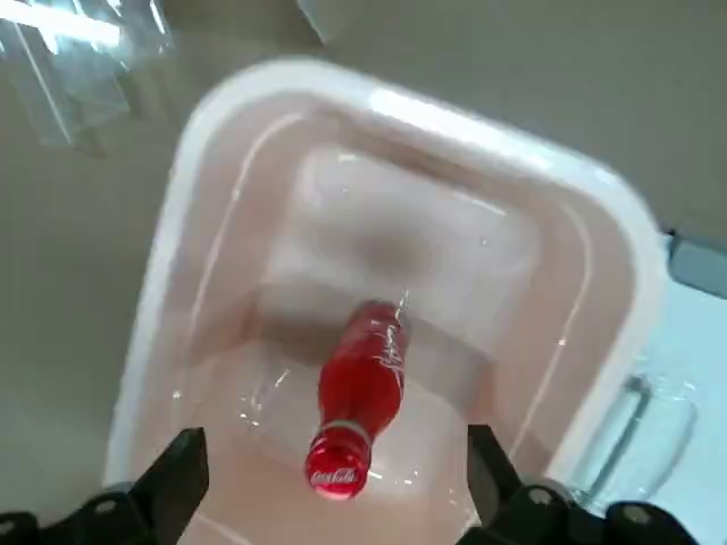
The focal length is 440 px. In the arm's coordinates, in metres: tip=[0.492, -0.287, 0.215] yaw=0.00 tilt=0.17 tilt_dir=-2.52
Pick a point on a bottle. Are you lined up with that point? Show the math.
Bottle: at (361, 377)
Going straight down, the gripper lands at: (390, 288)
Gap right in the picture ≈ -0.006 m
Gap up in the picture ≈ -0.021 m
Picture right, in the arm's axes = (cos(yaw), sin(yaw)) = (cos(0.00), sin(0.00)) = (1.000, 0.000)
Picture up, in the arm's axes = (-sin(yaw), cos(yaw)) = (0.000, 1.000)
Move = gap right × picture right + gap up × picture up = -0.006 × (1.000, 0.000) + (-0.021) × (0.000, 1.000) = (-0.006, -0.021) m
Target = tip + move = (0.492, -0.287) + (-0.006, -0.021) = (0.486, -0.308) m
Length of the move = √((-0.006)² + (-0.021)²) = 0.022 m
Lined up (within 0.02 m)? 0.022 ≥ 0.02, so no
